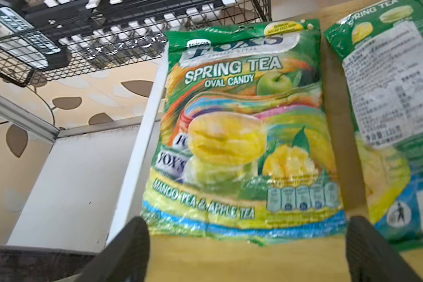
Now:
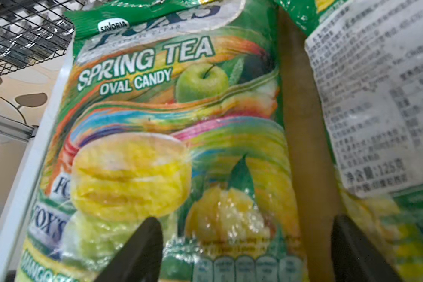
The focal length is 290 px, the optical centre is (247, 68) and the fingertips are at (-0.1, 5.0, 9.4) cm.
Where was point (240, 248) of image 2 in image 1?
[299, 181]
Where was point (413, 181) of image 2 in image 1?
[405, 136]
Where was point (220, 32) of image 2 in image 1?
[285, 54]
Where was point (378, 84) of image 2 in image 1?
[388, 83]
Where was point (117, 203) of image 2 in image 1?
[218, 153]
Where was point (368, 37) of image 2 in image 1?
[384, 57]
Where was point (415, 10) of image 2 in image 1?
[411, 44]
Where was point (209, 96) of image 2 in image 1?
[279, 93]
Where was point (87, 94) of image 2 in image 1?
[195, 86]
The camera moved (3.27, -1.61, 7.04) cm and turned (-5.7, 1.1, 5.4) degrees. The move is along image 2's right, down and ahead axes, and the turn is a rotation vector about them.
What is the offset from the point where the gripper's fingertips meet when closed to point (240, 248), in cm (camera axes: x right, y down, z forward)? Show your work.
Same point in image 1: (299, 181)
Lens distortion: small
Without the rotation = (299, 181) rotated by (5.7, -1.1, -5.4) degrees = (300, 144)
Parallax in y = 144 - 248 = -104 px
Pixels from centre = 144 - 68 = 76 px
Depth = (focal length * move down - pixels from centre * move ahead) / parallax = (290 * (-1.61) - 76 * 7.04) / (-104) = (-466.9 - 535.04) / (-104) = -1001.94 / (-104) = 9.6 cm
Right of the camera: about -0.2 cm
Down from the camera: about 5.6 cm
Offset = (right, down, depth) - fingertips = (-0.2, 5.6, 9.6) - (-0.1, 5.0, 9.4) = (-0.1, 0.6, 0.2) cm
If I closed now, would that point be between the fingertips? yes
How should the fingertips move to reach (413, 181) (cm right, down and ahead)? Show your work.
Same point in image 1: (405, 136)
Lens distortion: small
Without the rotation = (405, 136) rotated by (5.7, -1.1, -5.4) degrees = (400, 91)
Parallax in y = 91 - 181 = -90 px
Pixels from centre = 91 - 68 = 23 px
Depth = (focal length * move down - pixels from centre * move ahead) / parallax = (290 * (-1.61) - 23 * 7.04) / (-90) = (-466.9 - 161.92) / (-90) = -628.82 / (-90) = 7.0 cm
Right of the camera = (x - centre x) * depth / focal length = (413 - 247) * 7.0 / 290 = 4.0 cm
Down from the camera = (y - centre y) * depth / focal length = (181 - 68) * 7.0 / 290 = 2.7 cm
Offset = (right, down, depth) - fingertips = (4.0, 2.7, 7.0) - (-0.1, 5.0, 9.4) = (4.1, -2.3, -2.4) cm
If I closed now, would that point be between the fingertips? no
